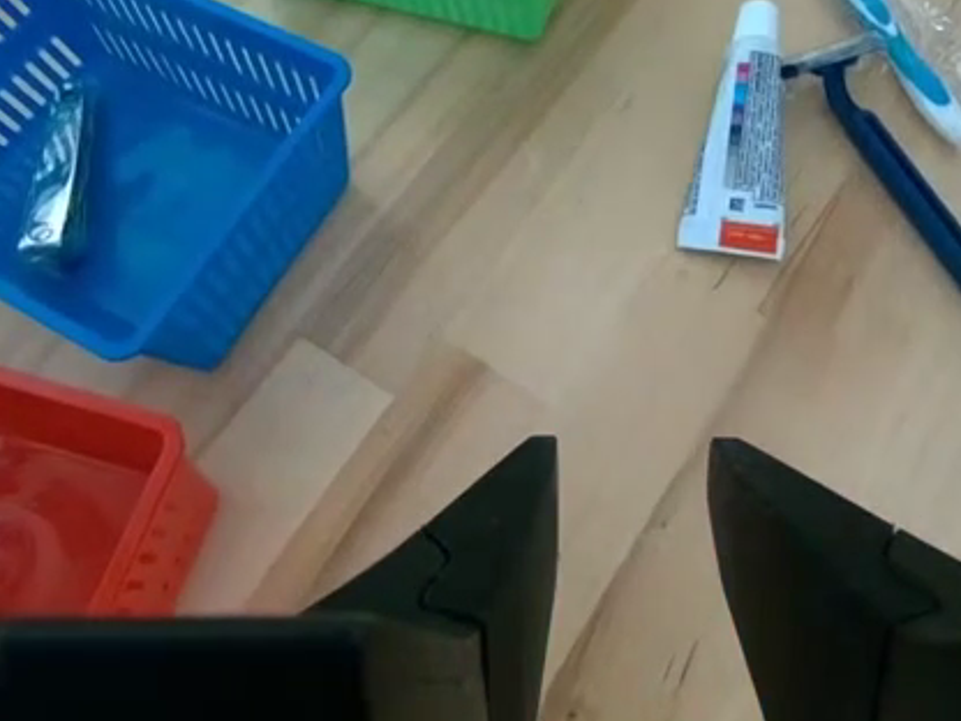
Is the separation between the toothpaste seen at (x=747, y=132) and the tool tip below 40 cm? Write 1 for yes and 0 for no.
1
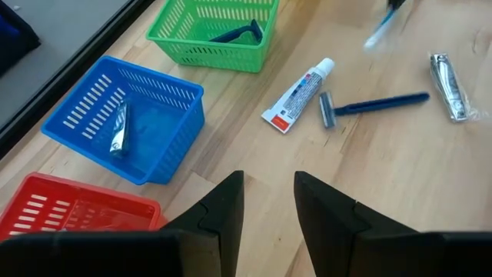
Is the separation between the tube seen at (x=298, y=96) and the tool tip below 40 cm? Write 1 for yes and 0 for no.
1
